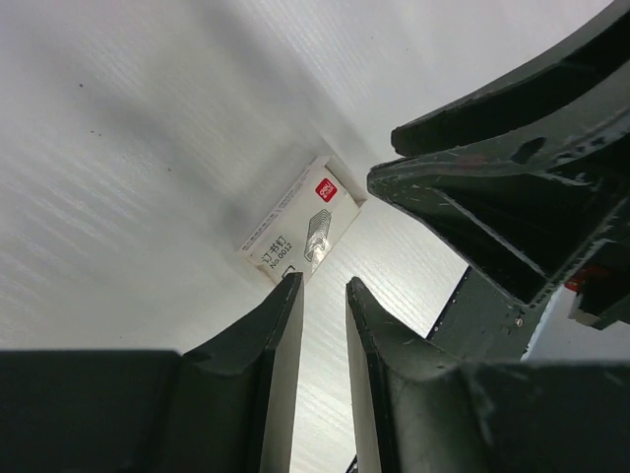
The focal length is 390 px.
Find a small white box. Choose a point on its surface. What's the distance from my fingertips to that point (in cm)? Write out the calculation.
Where the fingertips would meet: at (322, 286), depth ≈ 14.9 cm
Small white box: at (320, 206), depth ≈ 17.2 cm
Forward = object depth − fingertip depth = 17.2 − 14.9 = 2.3 cm
Right of the fingertips ≈ -0.1 cm
Down from the fingertips ≈ -3.3 cm
Straight-line distance = √(forward² + right² + down²) = √(2.3² + (-0.1)² + (-3.3)²) = 4.0 cm
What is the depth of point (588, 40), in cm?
10.8
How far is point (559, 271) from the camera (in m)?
0.12
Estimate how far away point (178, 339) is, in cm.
16.0
